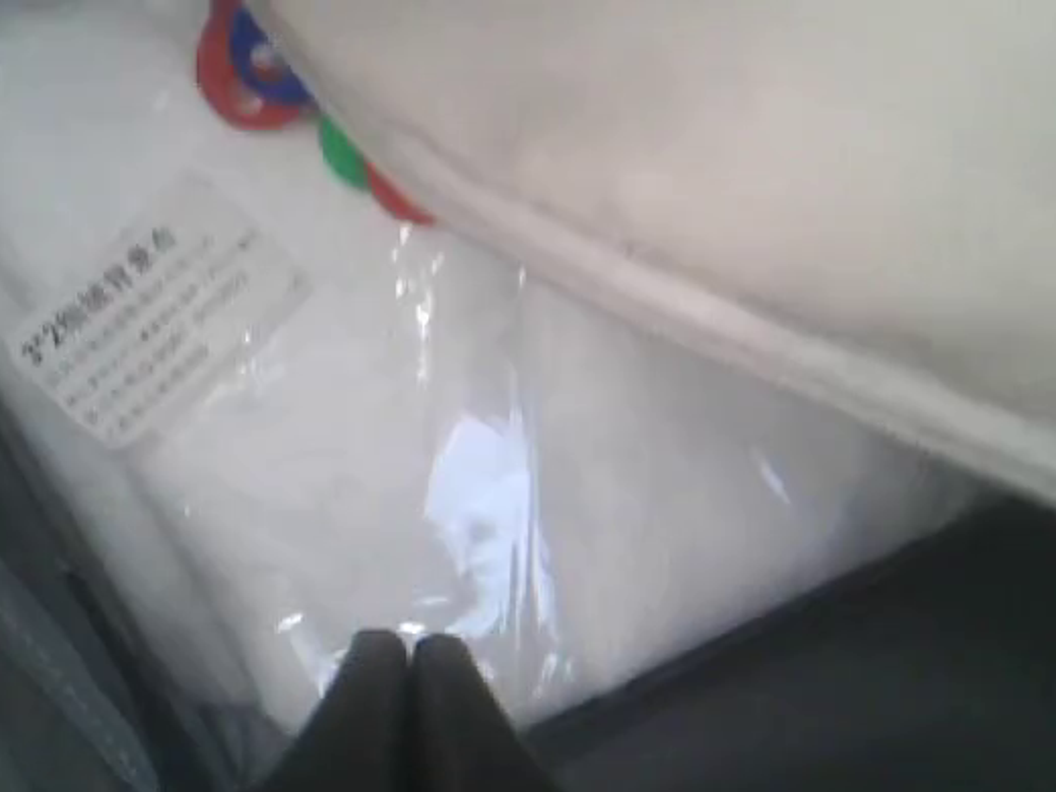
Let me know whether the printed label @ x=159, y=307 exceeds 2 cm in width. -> yes
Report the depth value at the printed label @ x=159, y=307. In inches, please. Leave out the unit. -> 7.6
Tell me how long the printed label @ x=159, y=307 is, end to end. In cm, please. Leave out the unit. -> 5.1
